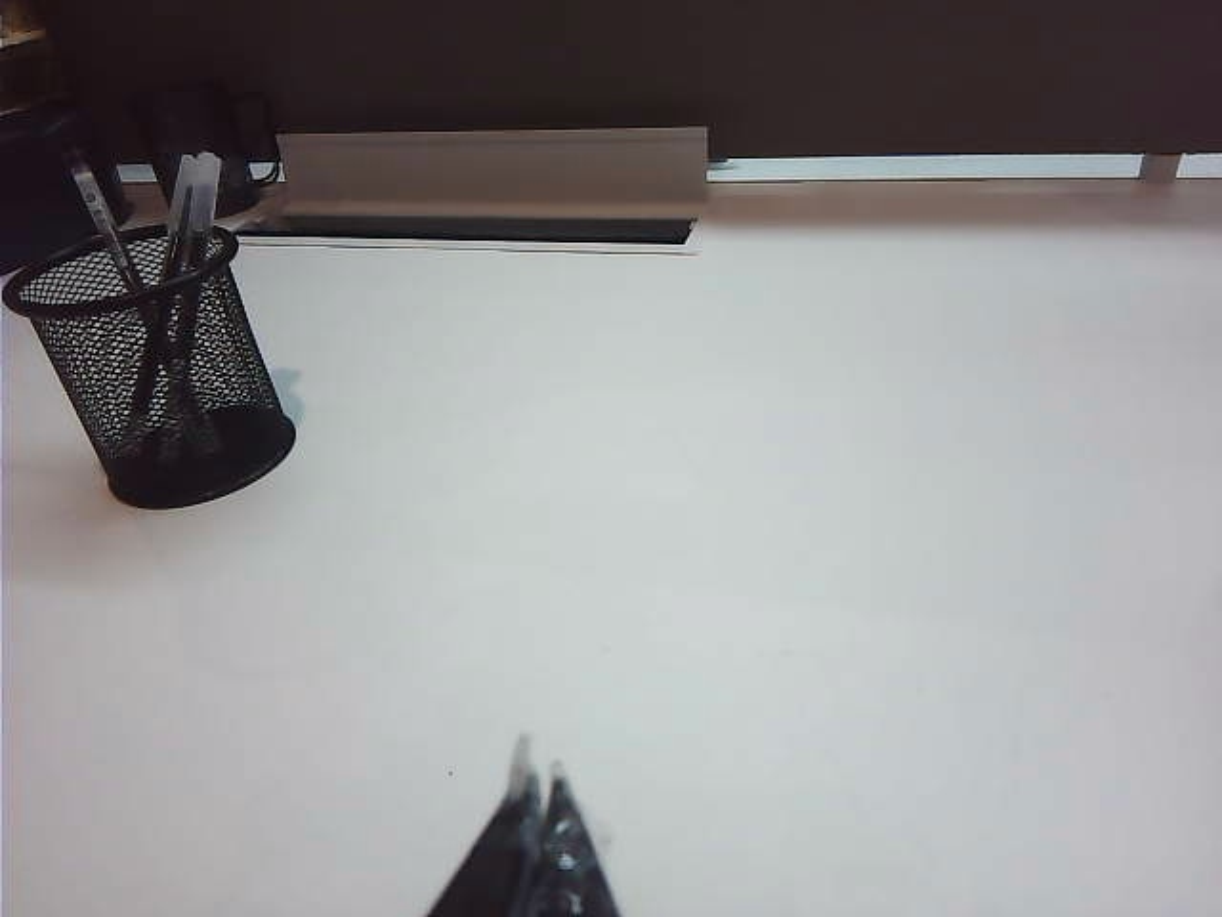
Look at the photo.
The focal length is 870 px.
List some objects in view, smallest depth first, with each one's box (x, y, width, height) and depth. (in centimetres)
1. pen: [124, 155, 73, 296]; 35.5 cm
2. black mesh pen holder: [4, 227, 292, 281]; 36.0 cm
3. pen: [162, 153, 59, 307]; 37.9 cm
4. pen: [63, 149, 82, 143]; 38.1 cm
5. black mug: [132, 82, 149, 134]; 70.0 cm

